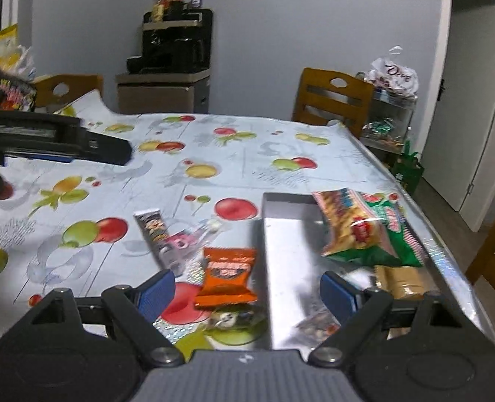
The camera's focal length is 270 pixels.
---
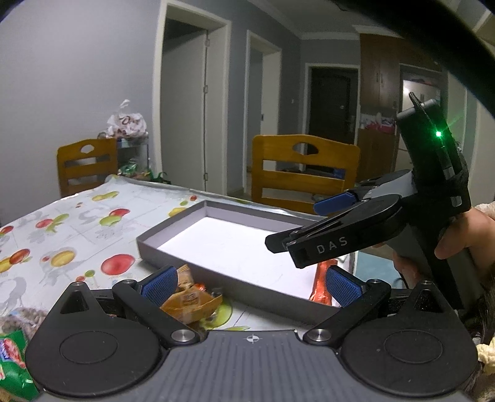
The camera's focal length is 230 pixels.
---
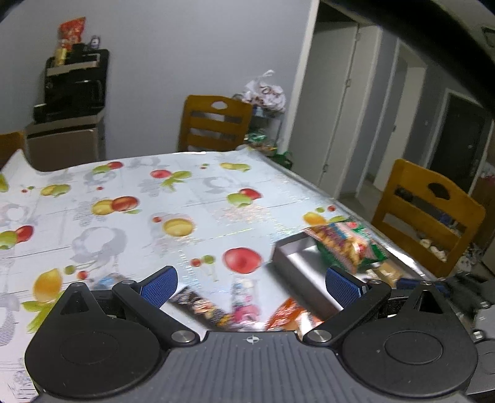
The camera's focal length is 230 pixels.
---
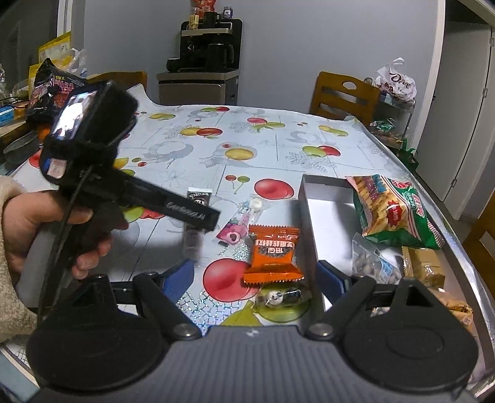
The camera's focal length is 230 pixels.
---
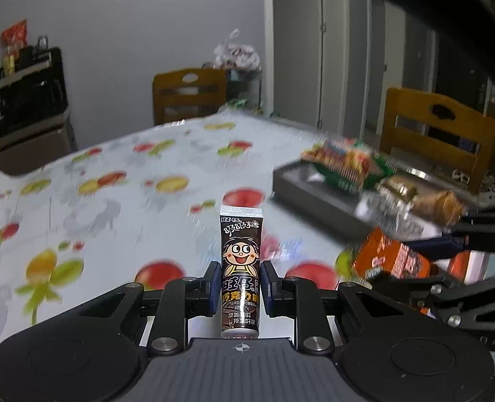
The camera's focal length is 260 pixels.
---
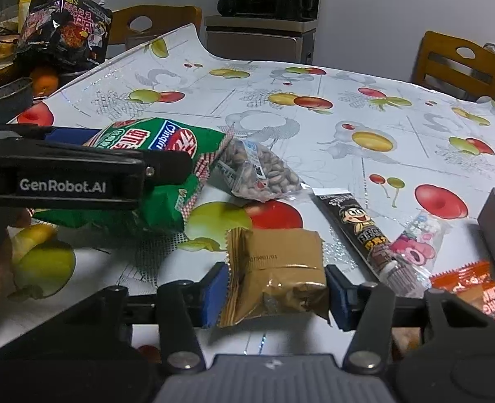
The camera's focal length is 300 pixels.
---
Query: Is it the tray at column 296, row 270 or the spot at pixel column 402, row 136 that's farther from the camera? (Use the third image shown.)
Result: The spot at pixel column 402, row 136.
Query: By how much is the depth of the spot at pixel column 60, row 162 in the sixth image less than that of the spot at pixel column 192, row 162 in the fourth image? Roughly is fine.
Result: 0.31 m.
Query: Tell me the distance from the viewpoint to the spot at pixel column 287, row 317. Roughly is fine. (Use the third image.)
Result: Around 0.25 m.
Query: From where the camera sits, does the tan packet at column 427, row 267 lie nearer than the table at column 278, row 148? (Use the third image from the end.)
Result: Yes.
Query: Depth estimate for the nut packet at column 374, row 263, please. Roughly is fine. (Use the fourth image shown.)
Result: Around 0.19 m.
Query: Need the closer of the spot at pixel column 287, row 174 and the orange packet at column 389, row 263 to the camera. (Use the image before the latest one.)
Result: The orange packet at column 389, row 263.
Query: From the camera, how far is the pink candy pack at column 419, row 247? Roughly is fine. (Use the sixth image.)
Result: Around 0.19 m.
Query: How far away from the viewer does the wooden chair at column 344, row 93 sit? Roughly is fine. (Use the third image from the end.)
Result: Around 1.27 m.
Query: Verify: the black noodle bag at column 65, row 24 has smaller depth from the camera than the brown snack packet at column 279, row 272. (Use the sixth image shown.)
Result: No.
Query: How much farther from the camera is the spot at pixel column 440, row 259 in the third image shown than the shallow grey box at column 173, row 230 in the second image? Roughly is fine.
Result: 0.25 m.
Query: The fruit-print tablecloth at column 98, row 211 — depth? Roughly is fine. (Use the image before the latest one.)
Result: Around 0.36 m.
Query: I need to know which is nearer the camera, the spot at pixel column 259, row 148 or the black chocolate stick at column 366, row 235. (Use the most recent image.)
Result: The black chocolate stick at column 366, row 235.
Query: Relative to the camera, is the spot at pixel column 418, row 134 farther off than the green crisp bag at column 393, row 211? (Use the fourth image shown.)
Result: Yes.
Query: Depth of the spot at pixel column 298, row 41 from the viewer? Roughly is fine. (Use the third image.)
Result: Around 1.39 m.
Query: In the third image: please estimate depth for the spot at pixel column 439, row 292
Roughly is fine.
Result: Around 0.07 m.
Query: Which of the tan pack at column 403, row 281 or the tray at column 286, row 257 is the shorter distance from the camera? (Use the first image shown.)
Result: The tan pack.
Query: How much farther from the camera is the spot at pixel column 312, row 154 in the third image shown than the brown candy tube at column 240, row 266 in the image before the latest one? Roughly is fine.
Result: 2.62 m.
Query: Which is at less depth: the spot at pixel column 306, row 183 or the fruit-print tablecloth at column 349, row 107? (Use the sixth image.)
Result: The spot at pixel column 306, row 183.
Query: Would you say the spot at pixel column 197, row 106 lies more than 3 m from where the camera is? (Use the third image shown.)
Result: No.
